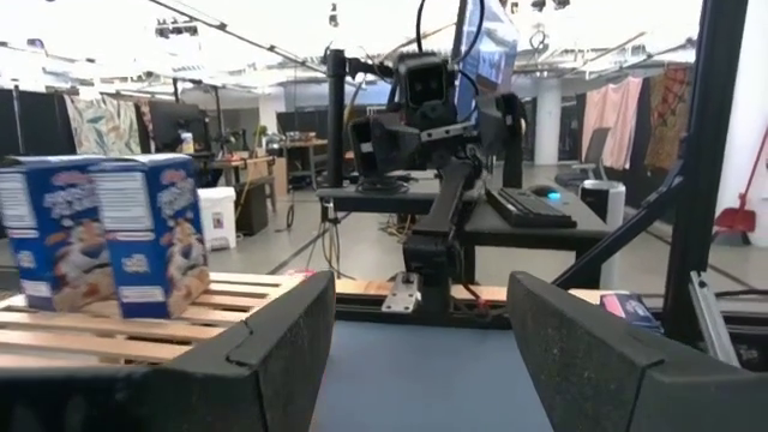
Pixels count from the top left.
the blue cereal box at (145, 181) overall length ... 13 cm
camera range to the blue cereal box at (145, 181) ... 28 cm
